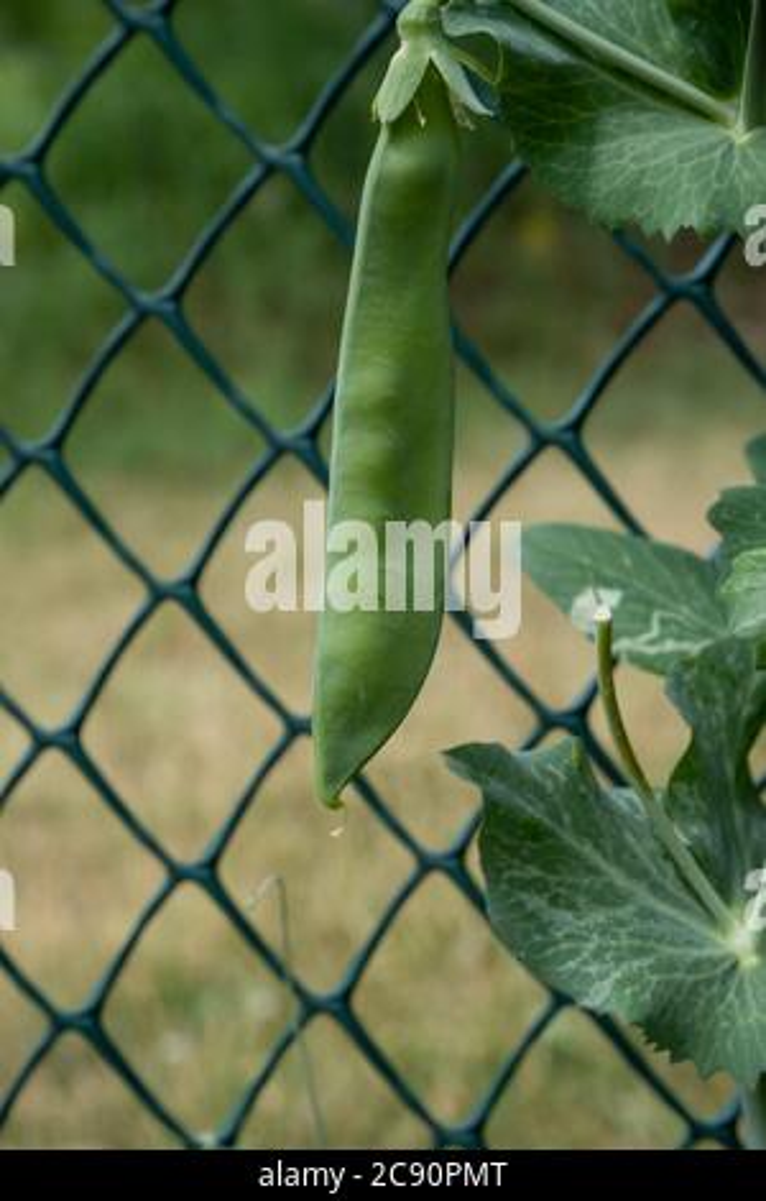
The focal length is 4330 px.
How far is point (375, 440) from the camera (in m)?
0.530
